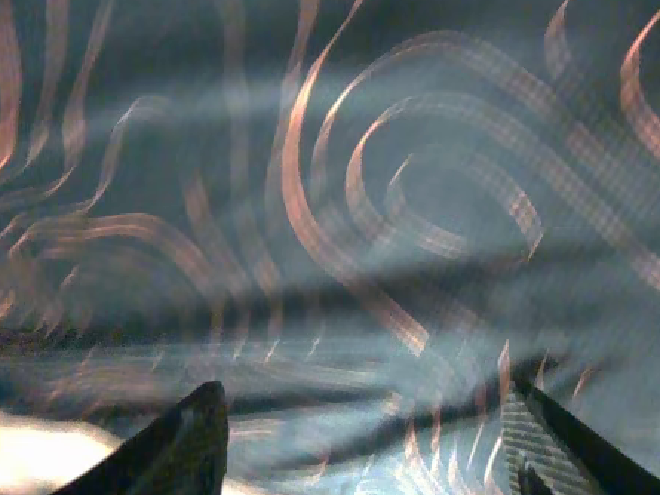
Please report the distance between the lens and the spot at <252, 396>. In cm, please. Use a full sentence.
The spot at <252, 396> appears at a camera distance of 25.0 centimetres.
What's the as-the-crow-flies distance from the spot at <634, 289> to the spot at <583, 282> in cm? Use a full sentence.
From the spot at <634, 289> to the spot at <583, 282> it is 1.3 centimetres.
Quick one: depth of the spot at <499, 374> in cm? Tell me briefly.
The spot at <499, 374> is at a depth of 17.4 centimetres.
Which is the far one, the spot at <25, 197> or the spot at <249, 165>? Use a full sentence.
When the spot at <25, 197> and the spot at <249, 165> are compared by camera distance, the farther is the spot at <25, 197>.
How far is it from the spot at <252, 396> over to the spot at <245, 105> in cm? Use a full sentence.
The Euclidean distance from the spot at <252, 396> to the spot at <245, 105> measures 16.3 centimetres.
